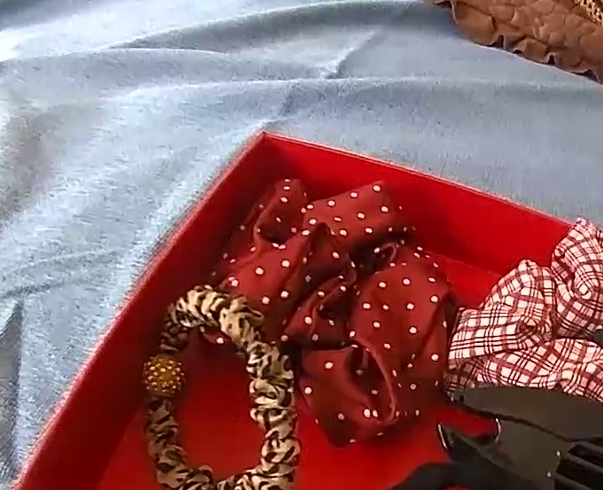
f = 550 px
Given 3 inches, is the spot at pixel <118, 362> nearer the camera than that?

no

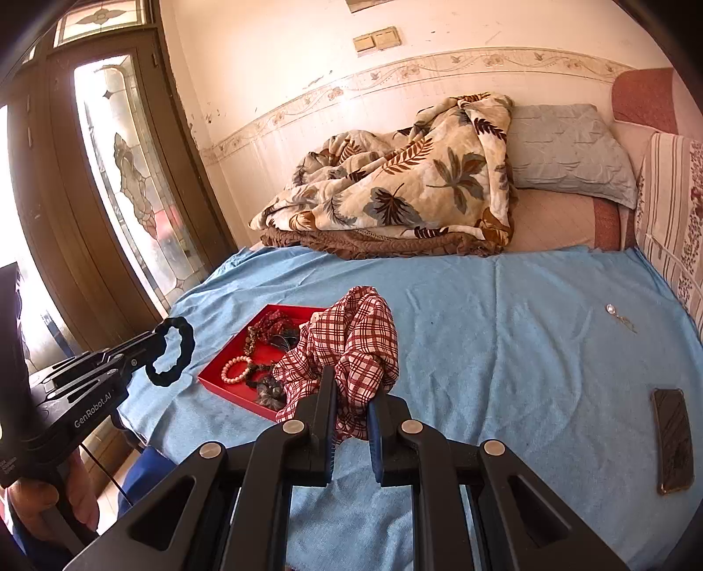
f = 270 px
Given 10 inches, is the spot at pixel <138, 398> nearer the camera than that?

no

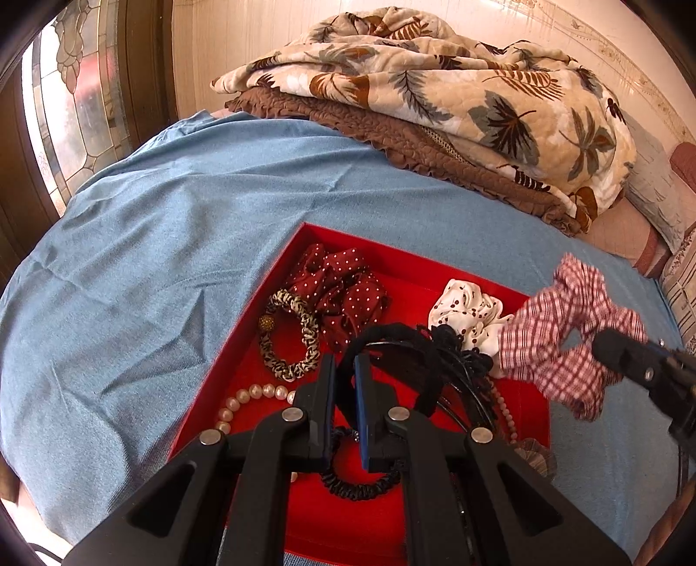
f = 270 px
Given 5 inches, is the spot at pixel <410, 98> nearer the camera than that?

no

